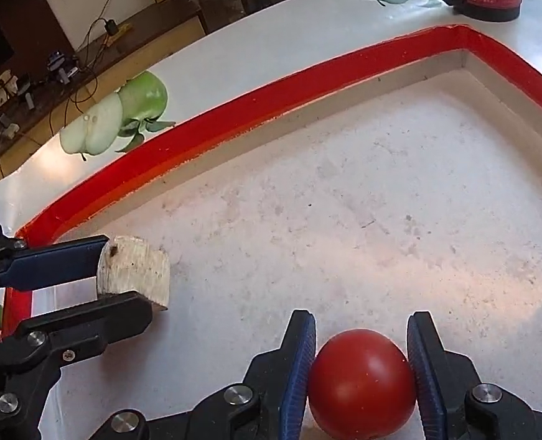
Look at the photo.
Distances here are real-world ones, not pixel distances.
The spot at [102, 5] and the spot at [234, 27] sit about 185.0 cm from each other.
From the spot at [267, 435] to the spot at [436, 156] it is 14.7 cm.
The real-world distance between the spot at [465, 188] and the spot at [195, 274] is approximately 12.9 cm.
